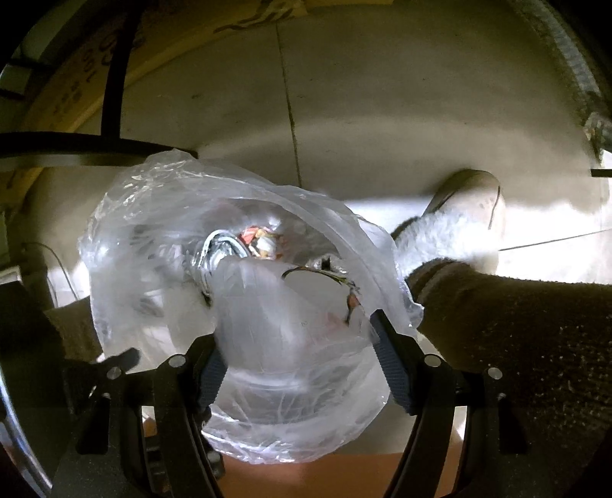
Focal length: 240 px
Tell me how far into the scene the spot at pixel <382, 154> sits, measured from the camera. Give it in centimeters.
26.2 centimeters
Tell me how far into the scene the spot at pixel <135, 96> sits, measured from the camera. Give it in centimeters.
28.1 centimeters
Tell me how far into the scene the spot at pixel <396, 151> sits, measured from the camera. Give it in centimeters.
25.8 centimeters
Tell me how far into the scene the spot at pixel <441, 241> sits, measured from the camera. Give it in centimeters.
19.9 centimeters
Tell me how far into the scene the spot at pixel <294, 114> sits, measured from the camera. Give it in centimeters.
26.5 centimeters
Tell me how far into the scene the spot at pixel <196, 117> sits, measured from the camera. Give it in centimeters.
28.1 centimeters
